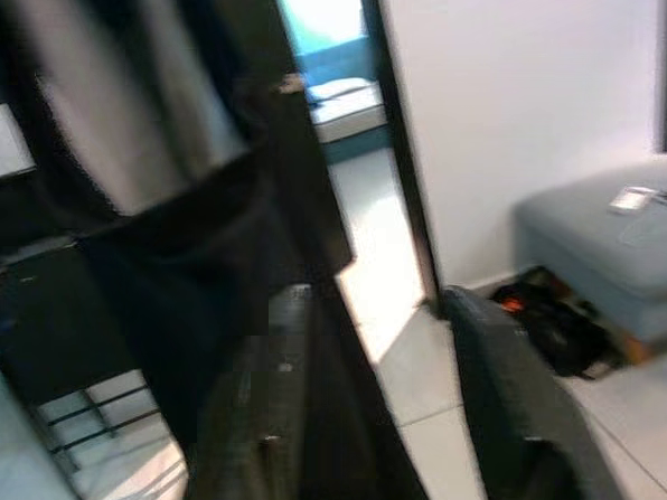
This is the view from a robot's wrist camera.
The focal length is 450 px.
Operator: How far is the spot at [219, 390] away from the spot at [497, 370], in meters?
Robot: 0.047 m
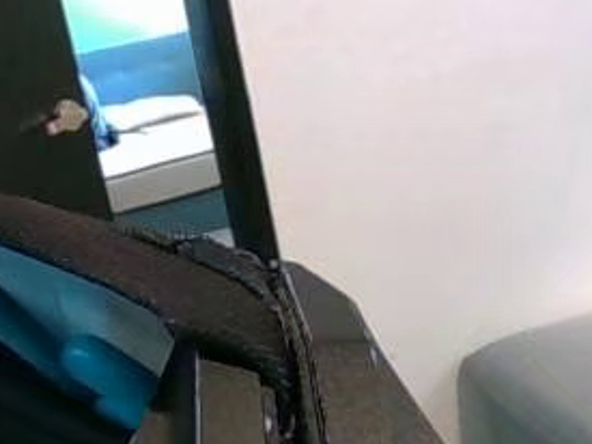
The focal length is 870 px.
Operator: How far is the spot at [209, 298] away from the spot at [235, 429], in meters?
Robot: 0.017 m
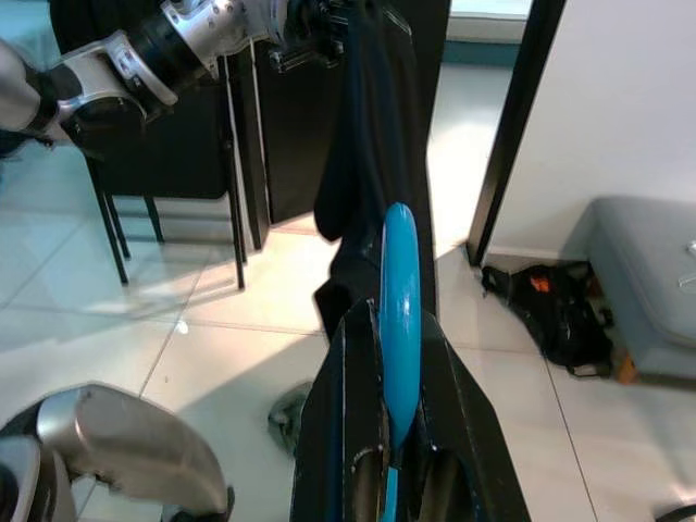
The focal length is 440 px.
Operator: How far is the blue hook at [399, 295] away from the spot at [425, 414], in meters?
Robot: 0.019 m
